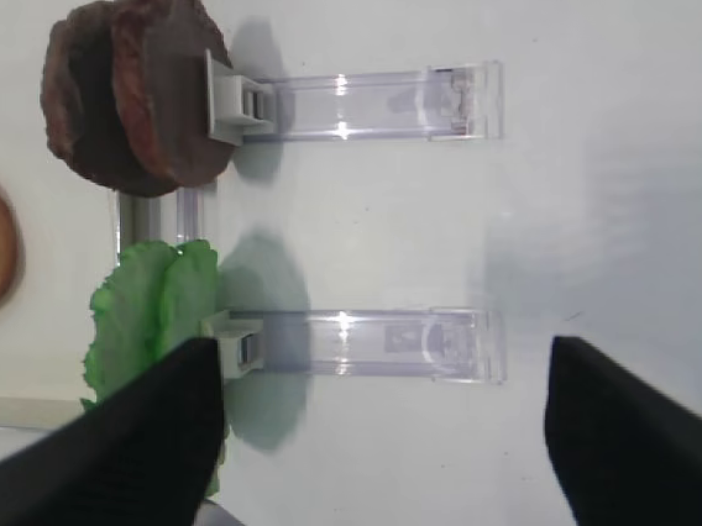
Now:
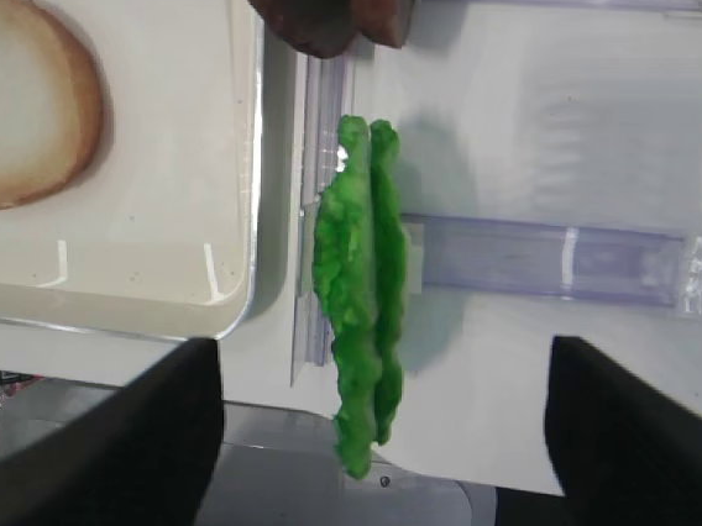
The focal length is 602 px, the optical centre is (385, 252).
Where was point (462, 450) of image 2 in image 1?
[317, 519]
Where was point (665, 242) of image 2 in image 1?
[458, 320]
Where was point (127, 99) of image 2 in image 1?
[34, 237]
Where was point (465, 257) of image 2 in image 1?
[301, 344]
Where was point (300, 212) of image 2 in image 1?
hidden
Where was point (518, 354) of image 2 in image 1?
[354, 427]
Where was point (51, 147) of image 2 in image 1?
out of view
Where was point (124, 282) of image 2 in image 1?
[33, 385]
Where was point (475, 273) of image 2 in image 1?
[310, 357]
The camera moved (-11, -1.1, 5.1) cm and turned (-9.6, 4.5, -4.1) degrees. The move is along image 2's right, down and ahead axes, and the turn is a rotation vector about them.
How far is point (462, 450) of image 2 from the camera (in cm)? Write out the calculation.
Match in image 1: (317, 519)
Lens distortion: small
Corrected for the turn = (317, 519) rotated by (9.6, -4.5, 4.1) degrees = (259, 401)
Parallax in x = 259 − 462 = -203 px
Pixels from centre = 259 − 385 = -126 px
Depth = (focal length × move right − pixels from centre × move ahead) / parallax = (602 × (-11) − (-126) × 5.1) / (-203) = (-6622 − (-642.6)) / (-203) = -5979.4 / (-203) = 29.5 cm
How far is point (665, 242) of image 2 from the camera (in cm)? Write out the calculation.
Match in image 1: (458, 320)
Lens distortion: small
Corrected for the turn = (458, 320) rotated by (9.6, -4.5, 4.1) degrees = (409, 222)
Parallax in x = 409 − 665 = -256 px
Pixels from centre = 409 − 385 = 24 px
Depth = (focal length × move right − pixels from centre × move ahead) / parallax = (602 × (-11) − 24 × 5.1) / (-256) = (-6622 − 122.4) / (-256) = -6744.4 / (-256) = 26.3 cm
